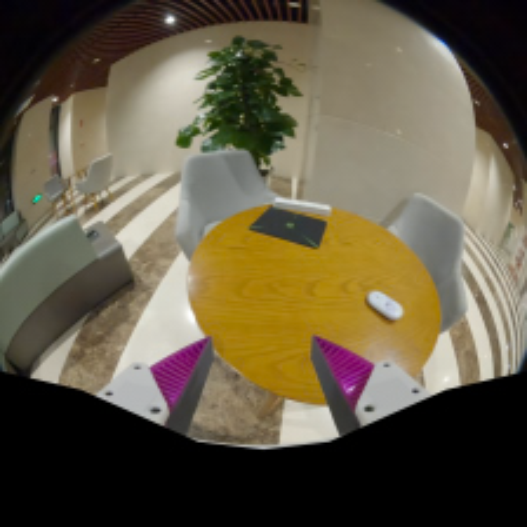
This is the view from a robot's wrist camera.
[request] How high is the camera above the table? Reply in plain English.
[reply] The camera is 375 mm above the table.
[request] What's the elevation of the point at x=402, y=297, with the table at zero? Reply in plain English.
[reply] The point at x=402, y=297 is 0 mm above the table.
